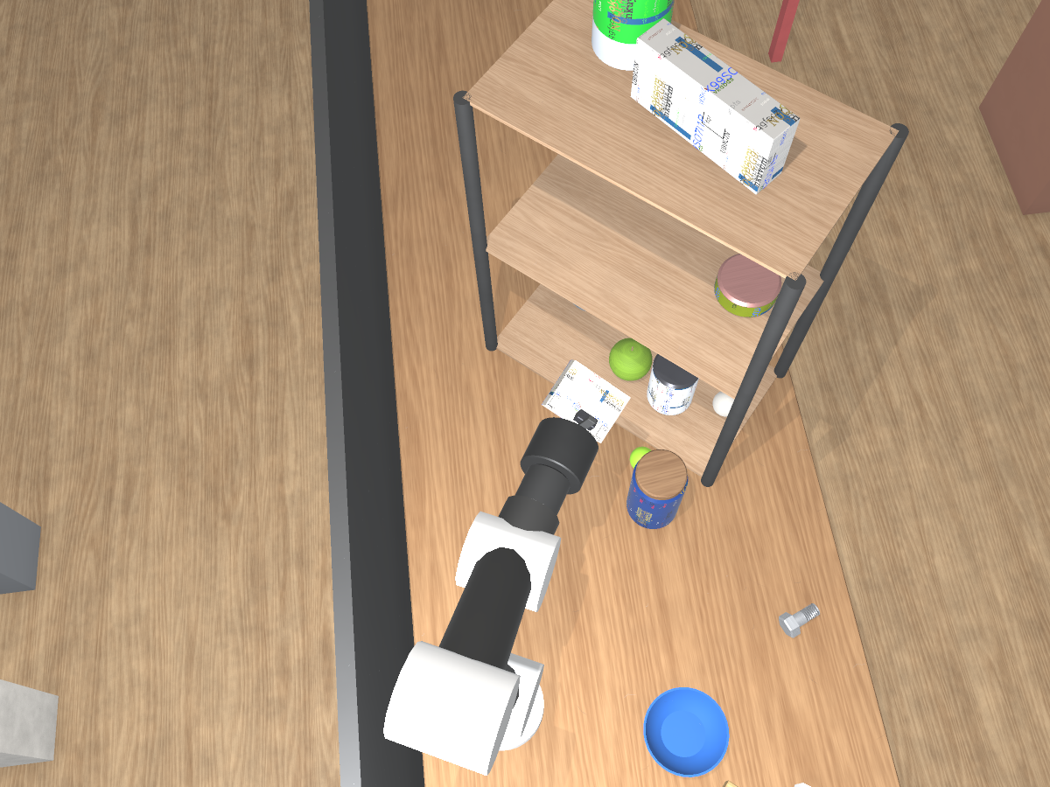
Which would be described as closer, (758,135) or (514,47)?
(758,135)

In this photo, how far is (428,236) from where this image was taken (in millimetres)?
1725

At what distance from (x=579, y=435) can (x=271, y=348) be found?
1448 mm

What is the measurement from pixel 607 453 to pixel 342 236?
0.549m

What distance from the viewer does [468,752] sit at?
0.846m

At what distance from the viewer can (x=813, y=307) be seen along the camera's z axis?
1.379 meters

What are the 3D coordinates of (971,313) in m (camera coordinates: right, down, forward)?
(1.128, -0.202, 2.432)

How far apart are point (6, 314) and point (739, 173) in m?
2.161

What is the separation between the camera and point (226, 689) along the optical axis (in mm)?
2089

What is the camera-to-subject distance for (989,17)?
2844 millimetres

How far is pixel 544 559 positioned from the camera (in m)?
1.089

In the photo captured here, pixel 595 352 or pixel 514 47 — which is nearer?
pixel 514 47

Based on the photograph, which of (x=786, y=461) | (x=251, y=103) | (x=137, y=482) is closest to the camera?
(x=786, y=461)

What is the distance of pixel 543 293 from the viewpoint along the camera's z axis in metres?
1.664

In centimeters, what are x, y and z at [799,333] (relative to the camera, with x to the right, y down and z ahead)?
(41.4, -9.0, 145.2)

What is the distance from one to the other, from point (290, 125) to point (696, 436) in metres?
1.731

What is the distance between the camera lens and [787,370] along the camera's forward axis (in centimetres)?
157.3
